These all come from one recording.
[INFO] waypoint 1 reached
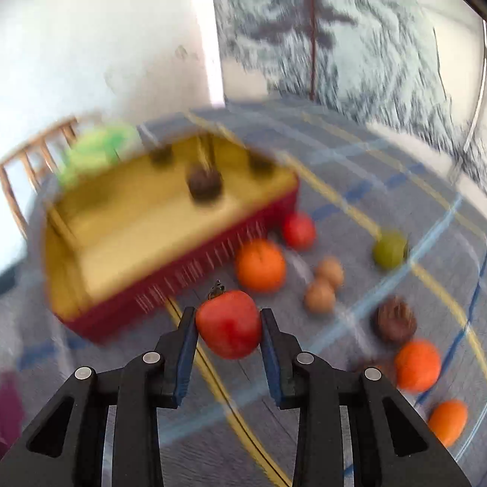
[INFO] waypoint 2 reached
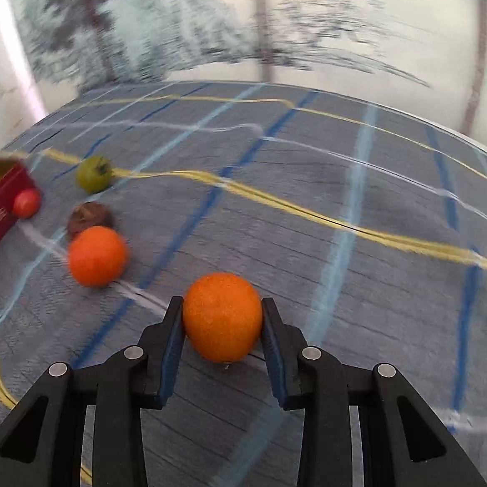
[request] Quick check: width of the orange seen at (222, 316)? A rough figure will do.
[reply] 3 cm
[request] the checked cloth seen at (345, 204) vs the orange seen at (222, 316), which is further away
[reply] the checked cloth
